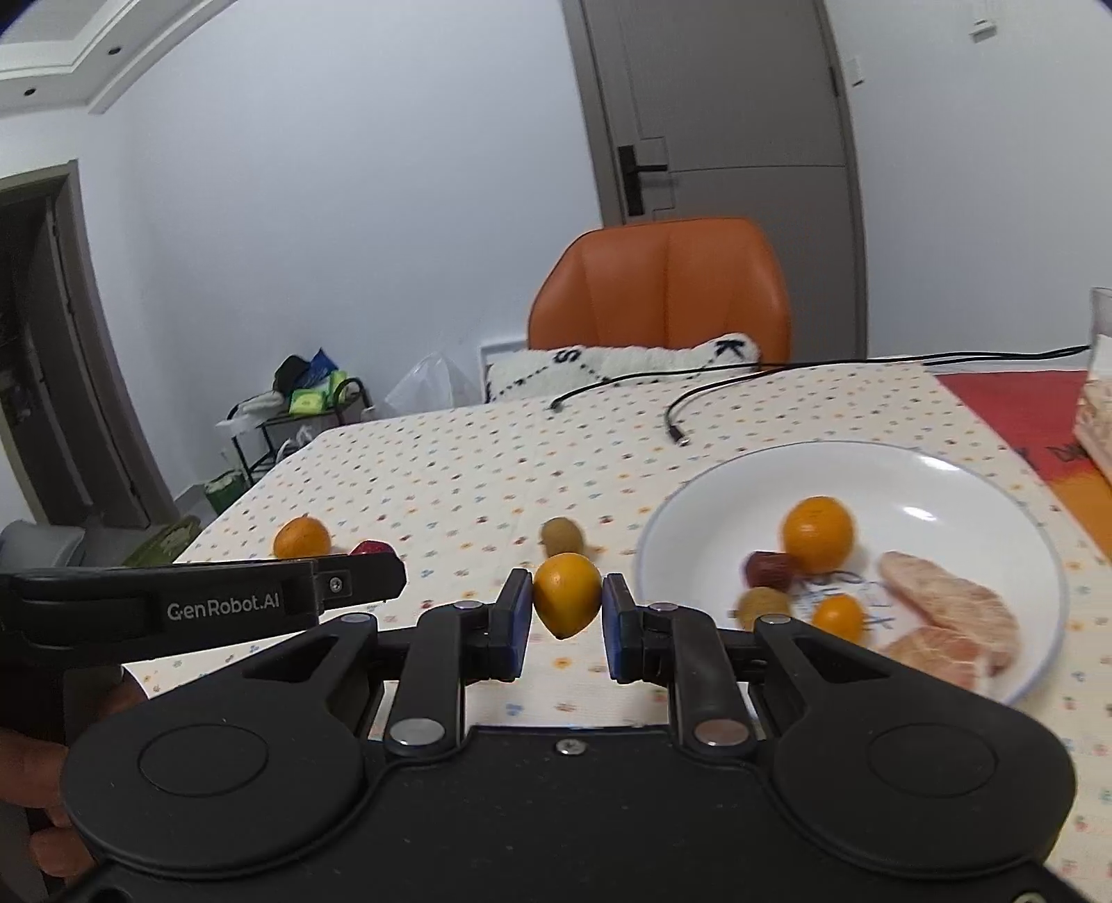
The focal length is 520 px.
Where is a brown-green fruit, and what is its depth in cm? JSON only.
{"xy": [561, 534], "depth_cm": 28.7}
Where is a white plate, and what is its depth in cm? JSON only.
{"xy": [912, 503], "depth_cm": 24.6}
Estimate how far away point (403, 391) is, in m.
1.63
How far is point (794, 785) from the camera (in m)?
0.04
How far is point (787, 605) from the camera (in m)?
0.20
